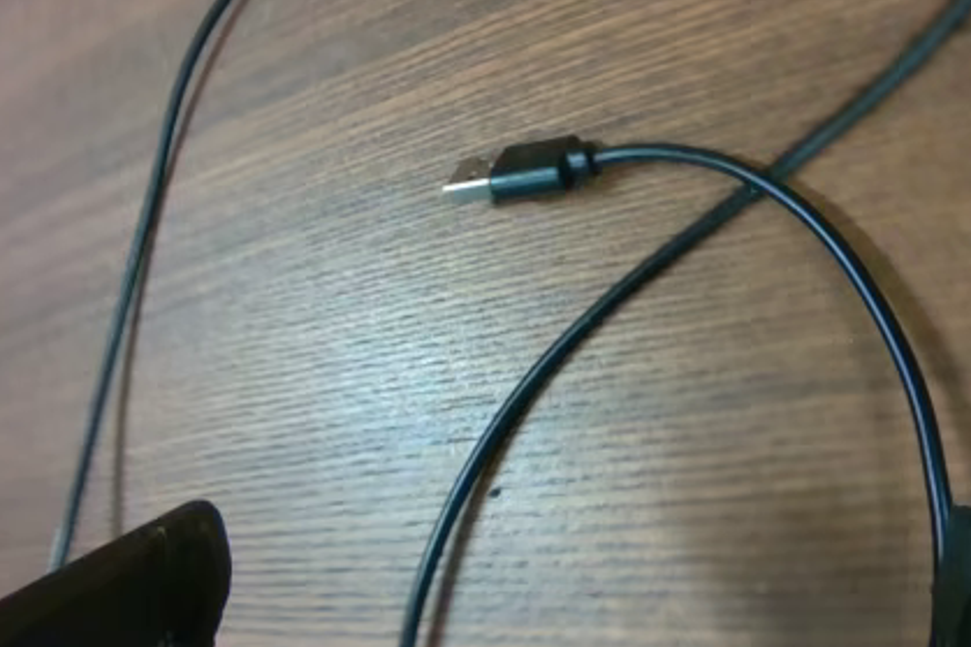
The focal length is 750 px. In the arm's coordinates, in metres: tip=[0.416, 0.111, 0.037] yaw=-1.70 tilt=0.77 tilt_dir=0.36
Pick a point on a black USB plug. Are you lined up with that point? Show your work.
Black USB plug: pixel (548, 165)
Where the gripper would land, going straight down: (706, 512)
Offset right in the image ≈ -0.031 m
Offset up in the image ≈ 0.070 m
Image right, in the arm's axes = (cos(yaw), sin(yaw)) = (cos(-1.70), sin(-1.70)) = (-0.129, -0.992)
Image up, in the arm's axes = (-sin(yaw), cos(yaw)) = (0.992, -0.129)
Move = offset right · image right + offset up · image up = -0.031 · (-0.129, -0.992) + 0.070 · (0.992, -0.129) = (0.073, 0.022) m
New position = tip + move = (0.416, 0.111) + (0.073, 0.022) = (0.489, 0.133) m
Distance to move = √(0.073² + 0.022²) = 0.076 m
Lined up (within 0.02 m)? 0.076 ≥ 0.02, so no
